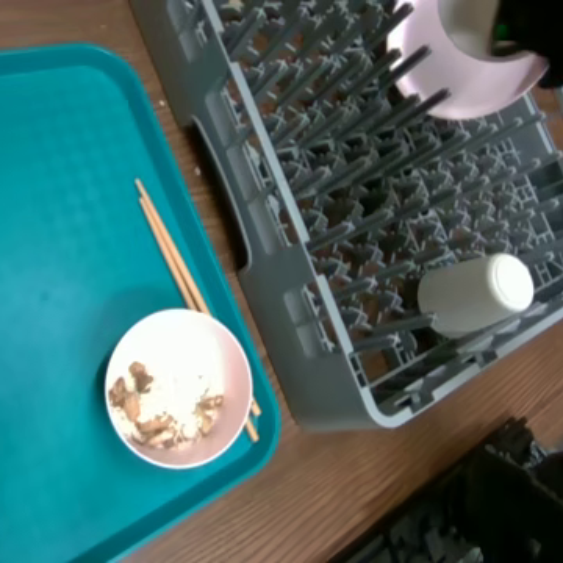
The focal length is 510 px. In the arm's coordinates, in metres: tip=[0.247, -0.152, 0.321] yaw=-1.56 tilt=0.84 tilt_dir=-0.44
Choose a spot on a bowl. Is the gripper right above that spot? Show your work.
Bowl: pixel (177, 341)
Going straight down, the gripper lands at: (34, 433)
Gap right in the image ≈ 0.103 m
Gap up in the image ≈ 0.076 m
Image right, in the arm's axes = (cos(yaw), sin(yaw)) = (cos(-1.56), sin(-1.56)) = (0.011, -1.000)
Image up, in the arm's axes = (-sin(yaw), cos(yaw)) = (1.000, 0.011)
Move = gap right × image right + gap up × image up = 0.103 × (0.011, -1.000) + 0.076 × (1.000, 0.011) = (0.077, -0.102) m
Target = tip + move = (0.247, -0.152) + (0.077, -0.102) = (0.324, -0.254) m
Length of the move = √(0.077² + (-0.102)²) = 0.128 m
Lined up (within 0.02 m)? 0.128 ≥ 0.02, so no
